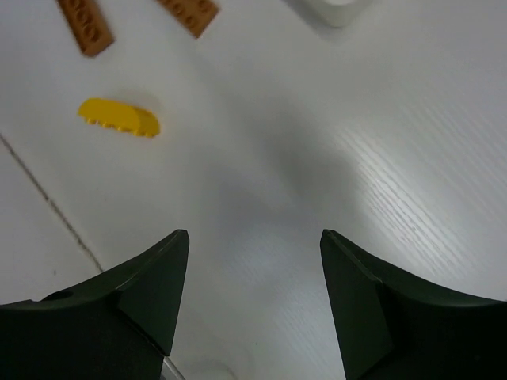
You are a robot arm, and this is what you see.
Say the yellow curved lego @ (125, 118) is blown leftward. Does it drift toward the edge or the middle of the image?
The edge.
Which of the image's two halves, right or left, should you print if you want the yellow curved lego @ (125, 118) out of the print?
Right.
